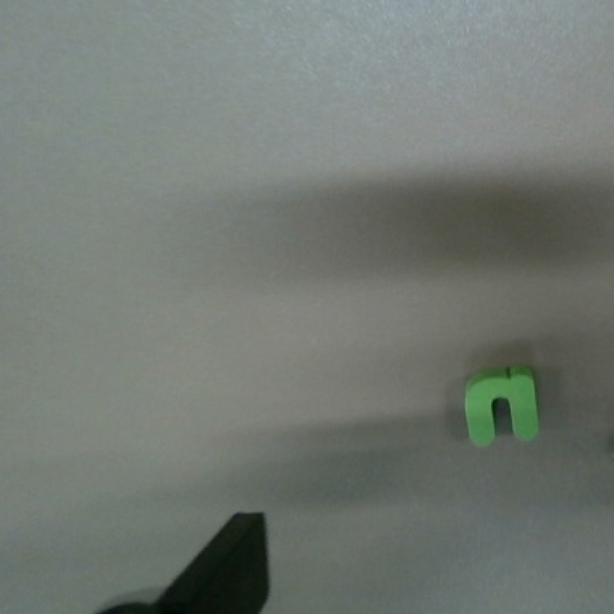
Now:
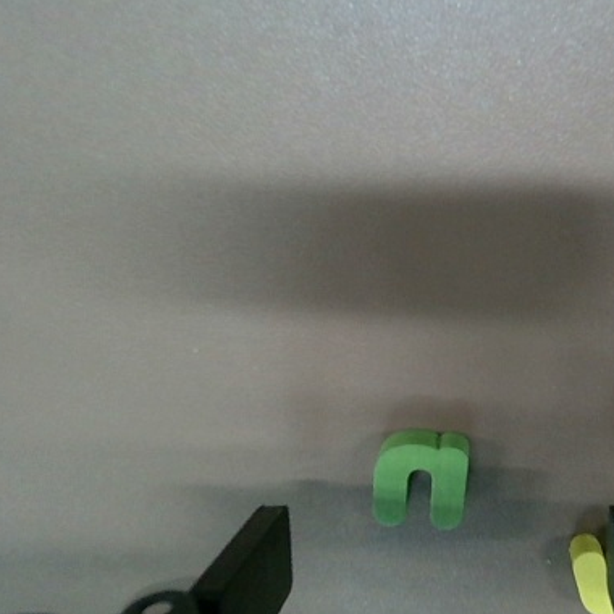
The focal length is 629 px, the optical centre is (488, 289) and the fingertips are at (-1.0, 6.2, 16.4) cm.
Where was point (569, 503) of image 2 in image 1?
out of view
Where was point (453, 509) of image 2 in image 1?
[530, 424]
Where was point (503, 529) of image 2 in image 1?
[572, 433]
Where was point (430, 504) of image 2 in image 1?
[512, 423]
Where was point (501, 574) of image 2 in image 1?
[576, 470]
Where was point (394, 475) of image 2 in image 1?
[480, 404]
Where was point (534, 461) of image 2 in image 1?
[589, 378]
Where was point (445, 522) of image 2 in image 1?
[526, 435]
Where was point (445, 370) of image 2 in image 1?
[504, 319]
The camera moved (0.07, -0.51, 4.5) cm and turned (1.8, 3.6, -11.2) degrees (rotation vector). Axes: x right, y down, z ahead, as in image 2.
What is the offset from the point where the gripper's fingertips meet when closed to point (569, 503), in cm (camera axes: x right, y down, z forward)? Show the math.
Same point in image 1: out of view, so can't triangulate
Depth by eye: about 16.6 cm
Right of the camera = (x - centre x) * depth / focal length = (569 - 488) * 16.6 / 629 = 2.1 cm
Down from the camera = (y - centre y) * depth / focal length = (503 - 289) * 16.6 / 629 = 5.6 cm
From the fingertips = (right, down, depth) - fingertips = (2.1, 5.6, 16.6) - (-1.0, 6.2, 16.4) = (3.1, -0.6, 0.2) cm
Would closing now pinch that exact spot? maybe
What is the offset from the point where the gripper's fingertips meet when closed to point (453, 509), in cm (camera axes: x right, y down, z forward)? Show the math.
Same point in image 1: (530, 424)
Lens distortion: small
With the camera's turn undone = (530, 424) rotated by (-1.8, -3.6, 11.2) degrees = (462, 446)
Shift in y = 446 - 509 = -63 px
Pixels from centre = 446 - 289 = 157 px
Depth = (focal length * move down - pixels from centre * move ahead) / shift = (629 * (-0.51) - 157 * 4.5) / (-63) = (-320.79 - 706.5) / (-63) = -1027.29 / (-63) = 16.3 cm
Right of the camera = (x - centre x) * depth / focal length = (453 - 488) * 16.3 / 629 = -0.9 cm
Down from the camera = (y - centre y) * depth / focal length = (509 - 289) * 16.3 / 629 = 5.7 cm
From the fingertips = (right, down, depth) - fingertips = (-0.9, 5.7, 16.3) - (-1.0, 6.2, 16.4) = (0.1, -0.5, -0.1) cm
Would closing now pinch that exact spot? yes
